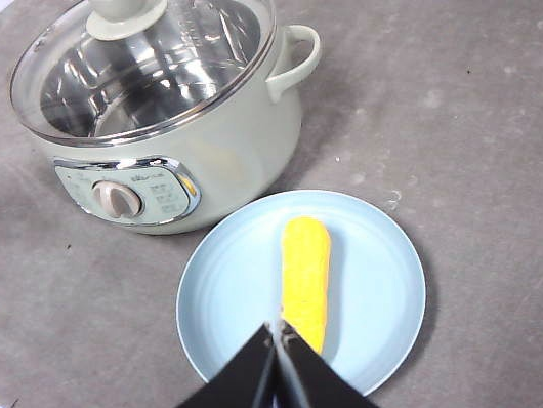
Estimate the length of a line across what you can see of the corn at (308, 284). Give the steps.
Actual size ≈ 3.6 cm
Opposite edges: (282, 284), (327, 284)
Apparent size = 327 - 282 = 45 px
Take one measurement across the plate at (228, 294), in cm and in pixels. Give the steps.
Actual size ≈ 19.9 cm
Opposite edges: (182, 278), (424, 299)
Apparent size = √((424 - 182)² + (299 - 278)²) = 243 px
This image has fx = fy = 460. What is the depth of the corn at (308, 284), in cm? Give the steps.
Distance = focal length · actual size / apparent size = 460 · 3.6 / 45 = 36.8 cm
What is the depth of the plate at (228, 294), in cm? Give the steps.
Distance = focal length · actual size / apparent size = 460 · 19.9 / 243 = 37.7 cm
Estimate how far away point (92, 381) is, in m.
0.386
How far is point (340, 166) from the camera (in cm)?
46.2
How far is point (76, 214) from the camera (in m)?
0.497
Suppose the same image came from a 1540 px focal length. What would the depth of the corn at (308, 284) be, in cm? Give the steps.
Distance = focal length · actual size / apparent size = 1540 · 3.6 / 45 = 123.2 cm
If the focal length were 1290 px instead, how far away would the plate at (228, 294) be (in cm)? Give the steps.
Distance = focal length · actual size / apparent size = 1290 · 19.9 / 243 = 105.6 cm
